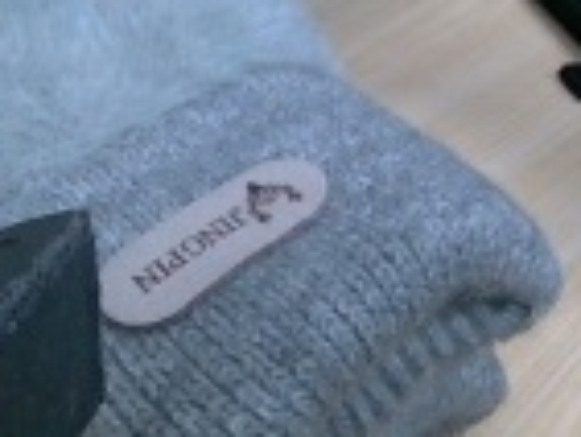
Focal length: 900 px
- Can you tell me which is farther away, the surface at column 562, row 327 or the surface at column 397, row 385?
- the surface at column 562, row 327
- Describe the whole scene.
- A folded grey knitted item with a fuzzy, paler part lies on a light wood-look surface. A pale oval tag with dark lettering and a small emblem is attached to the ribbed knit. A dark shape juts in from the left edge, and another dark object is partly visible at the top right.
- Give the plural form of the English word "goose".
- Geese
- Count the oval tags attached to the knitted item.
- There is one oval tag on the knitted item.
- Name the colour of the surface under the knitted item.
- Light brown
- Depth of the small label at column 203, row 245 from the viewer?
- approx. 0.138 meters
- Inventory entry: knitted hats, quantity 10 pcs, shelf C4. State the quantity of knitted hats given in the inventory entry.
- 10 pcs
